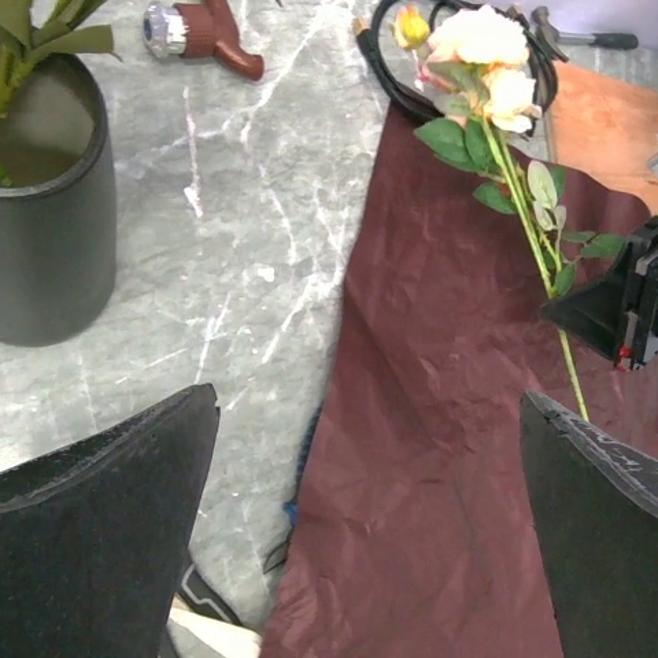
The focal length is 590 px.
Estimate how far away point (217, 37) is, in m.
0.450
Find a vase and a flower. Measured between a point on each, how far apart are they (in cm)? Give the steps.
Vase: pixel (18, 240), depth ≈ 22.9 cm
Flower: pixel (479, 37), depth ≈ 40.3 cm
Difference across the image ≈ 26.5 cm
Depth difference = 40.3 - 22.9 = 17.4 cm
Distance = √(difference across the image² + depth difference²) = √(26.5² + 17.4²) = 31.7 cm
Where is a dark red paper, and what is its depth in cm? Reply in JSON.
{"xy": [414, 581], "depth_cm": 46.0}
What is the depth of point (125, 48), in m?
0.441
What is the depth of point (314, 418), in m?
0.459
